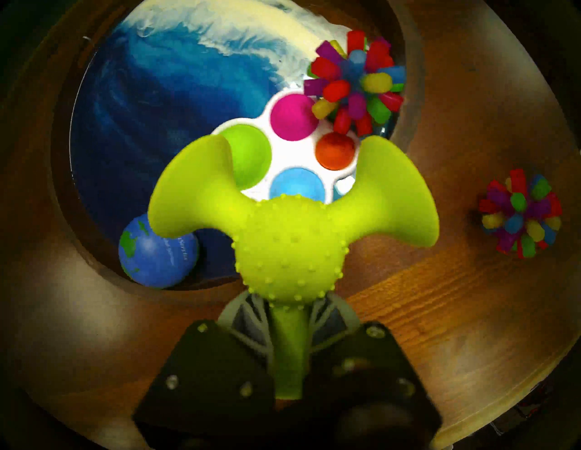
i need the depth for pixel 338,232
8.6 cm
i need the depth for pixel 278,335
9.5 cm
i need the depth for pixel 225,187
9.2 cm
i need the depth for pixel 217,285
17.3 cm
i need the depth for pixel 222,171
9.3 cm
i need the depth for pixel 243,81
20.0 cm
